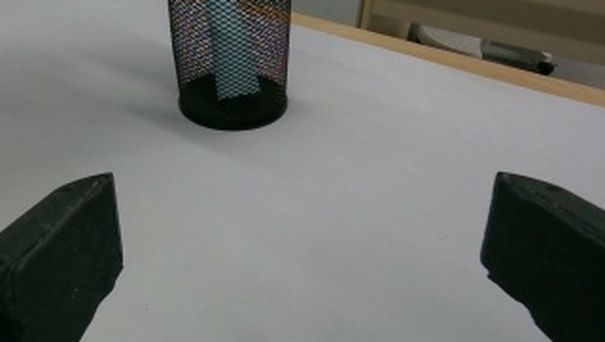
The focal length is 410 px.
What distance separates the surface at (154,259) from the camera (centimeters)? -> around 19.2 centimeters
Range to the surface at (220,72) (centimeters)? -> around 26.3 centimeters
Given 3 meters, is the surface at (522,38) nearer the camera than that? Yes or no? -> yes
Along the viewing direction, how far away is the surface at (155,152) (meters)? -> around 0.258 meters
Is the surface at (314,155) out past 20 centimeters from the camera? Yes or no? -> yes
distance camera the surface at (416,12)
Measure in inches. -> around 55.8 inches
